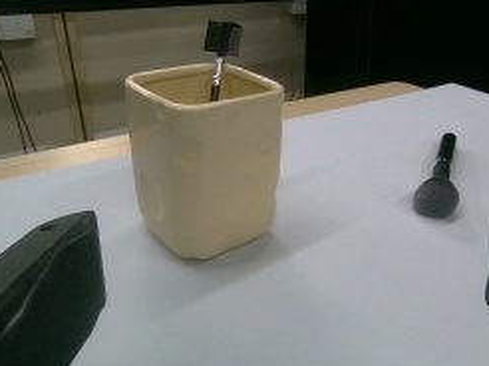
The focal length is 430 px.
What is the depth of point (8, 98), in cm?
128.9
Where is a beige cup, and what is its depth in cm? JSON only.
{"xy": [207, 144], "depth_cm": 24.0}
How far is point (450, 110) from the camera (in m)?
0.57
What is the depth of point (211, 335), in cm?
23.7
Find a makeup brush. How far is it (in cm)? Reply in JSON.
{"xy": [221, 44], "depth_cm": 30.5}
